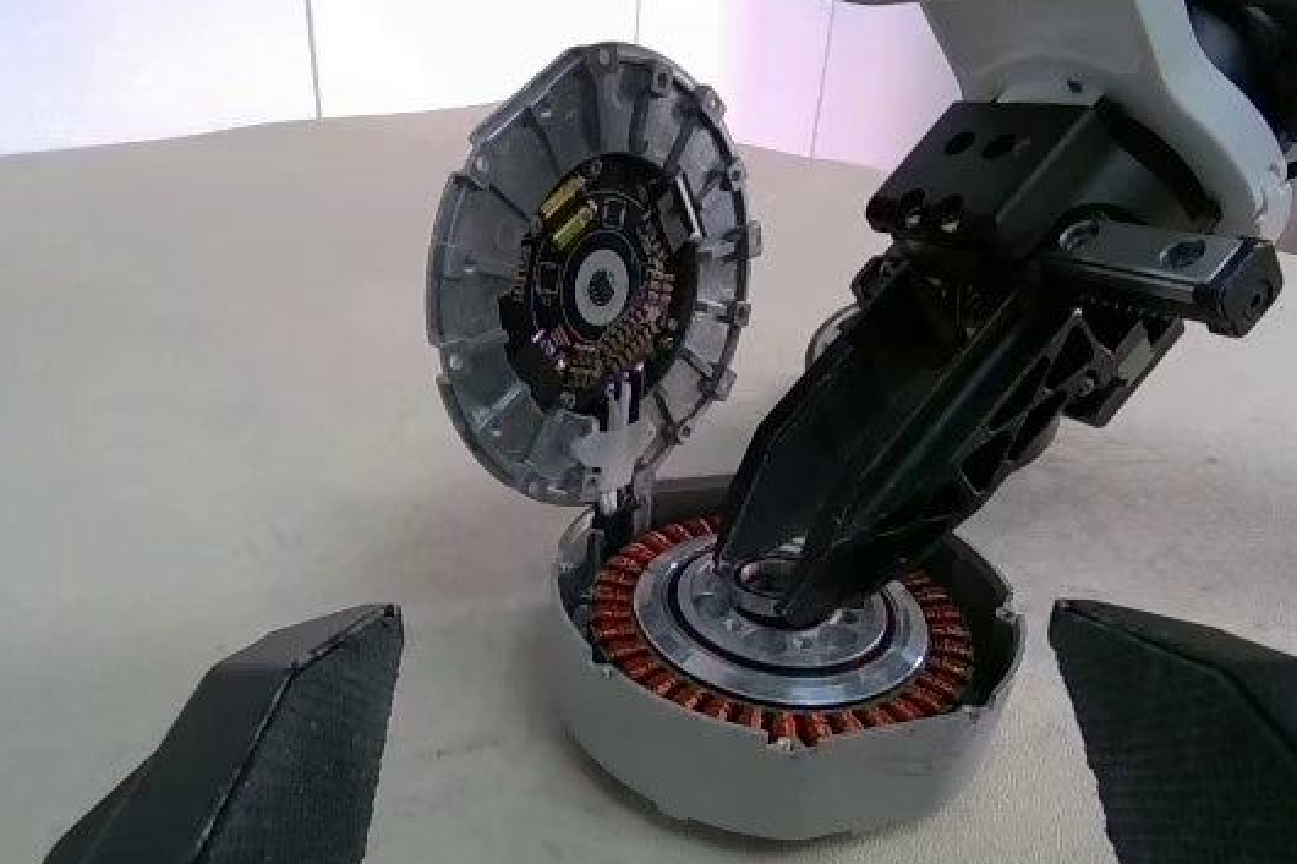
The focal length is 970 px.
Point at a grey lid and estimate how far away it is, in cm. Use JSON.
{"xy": [605, 101], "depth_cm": 15.2}
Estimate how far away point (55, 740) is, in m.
0.166
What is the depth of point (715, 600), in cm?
17.6
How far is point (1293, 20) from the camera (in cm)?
16.2
